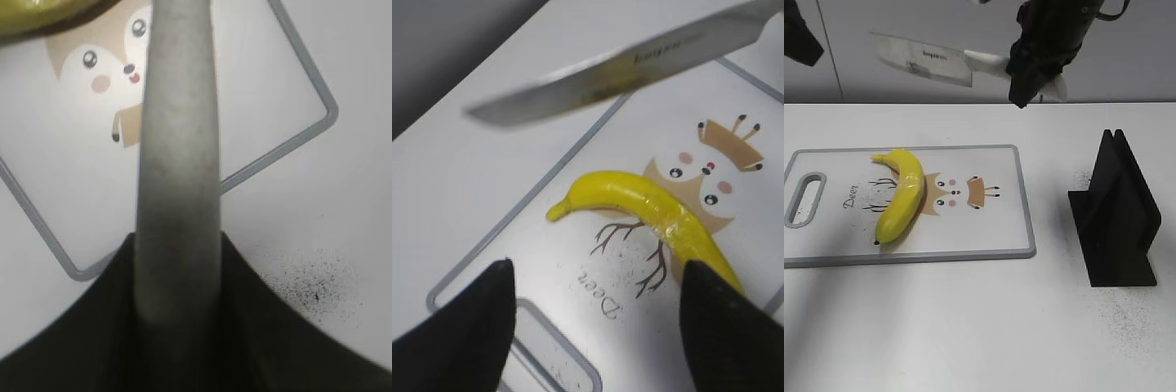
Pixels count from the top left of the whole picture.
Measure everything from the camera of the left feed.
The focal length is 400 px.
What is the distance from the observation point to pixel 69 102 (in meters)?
0.272

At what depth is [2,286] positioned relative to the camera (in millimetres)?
295

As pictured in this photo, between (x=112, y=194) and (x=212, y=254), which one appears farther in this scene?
(x=112, y=194)

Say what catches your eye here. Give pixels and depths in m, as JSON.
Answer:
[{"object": "stand", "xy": [265, 114], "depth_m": 0.280}]

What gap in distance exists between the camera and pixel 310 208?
0.969 ft

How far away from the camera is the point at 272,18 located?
0.269 m

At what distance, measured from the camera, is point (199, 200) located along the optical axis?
0.077 meters

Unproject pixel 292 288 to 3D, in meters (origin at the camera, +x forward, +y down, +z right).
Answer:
(0.305, 0.069, 0.071)

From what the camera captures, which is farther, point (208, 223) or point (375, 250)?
point (375, 250)

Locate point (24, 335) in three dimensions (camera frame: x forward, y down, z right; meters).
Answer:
(0.302, 0.105, -0.128)

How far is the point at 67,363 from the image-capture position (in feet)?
0.203

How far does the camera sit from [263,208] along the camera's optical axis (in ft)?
0.966

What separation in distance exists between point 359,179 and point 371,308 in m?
0.098

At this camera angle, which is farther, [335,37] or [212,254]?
[335,37]

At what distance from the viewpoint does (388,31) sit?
276 mm

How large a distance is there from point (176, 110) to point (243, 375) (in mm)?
47

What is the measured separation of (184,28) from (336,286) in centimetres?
27.0

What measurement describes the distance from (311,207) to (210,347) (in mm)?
230
